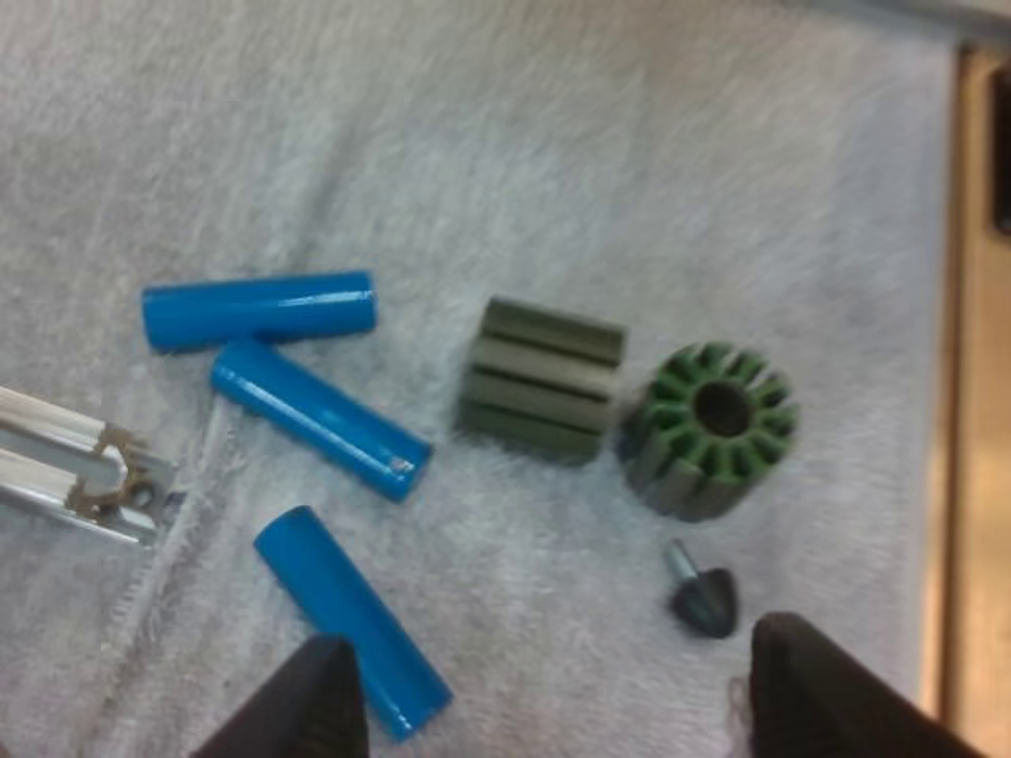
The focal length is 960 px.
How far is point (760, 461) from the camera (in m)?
0.252
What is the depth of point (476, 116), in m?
0.335
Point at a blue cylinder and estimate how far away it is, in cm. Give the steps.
Position in the image: (187, 316)
Edges: (144, 320), (373, 301)
Size in the image = √((373 - 144)² + (320 - 301)²) = 230 px
Physical size ≈ 6.4 cm
Distance from the camera = focal length · physical size / size in the image = 960 · 6.4 / 230 = 26.7 cm
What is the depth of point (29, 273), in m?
0.293
